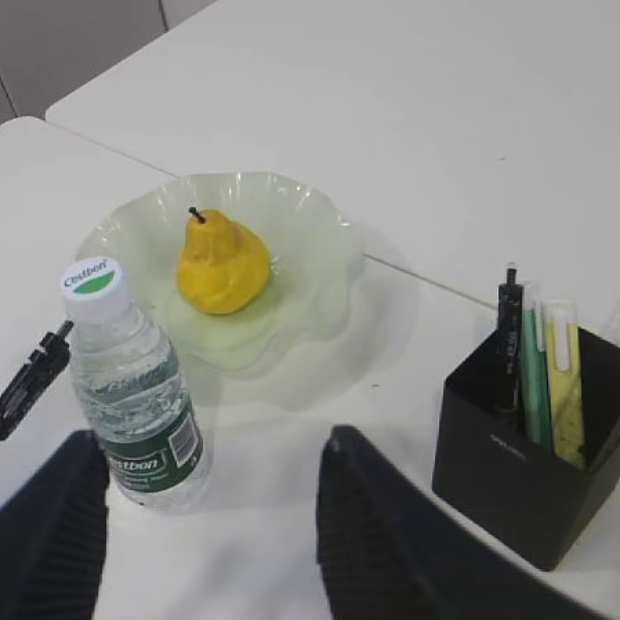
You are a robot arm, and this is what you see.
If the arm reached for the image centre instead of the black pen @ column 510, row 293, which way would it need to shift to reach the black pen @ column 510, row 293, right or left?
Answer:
right
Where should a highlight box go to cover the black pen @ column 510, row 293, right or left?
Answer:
right
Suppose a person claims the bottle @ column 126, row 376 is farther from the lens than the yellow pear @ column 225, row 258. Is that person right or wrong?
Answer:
wrong
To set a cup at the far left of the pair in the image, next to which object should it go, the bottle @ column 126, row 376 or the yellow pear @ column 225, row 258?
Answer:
the bottle
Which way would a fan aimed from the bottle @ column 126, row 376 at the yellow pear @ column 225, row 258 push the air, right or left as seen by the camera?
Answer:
right
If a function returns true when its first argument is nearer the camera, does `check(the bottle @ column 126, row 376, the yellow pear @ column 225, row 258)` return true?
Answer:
yes
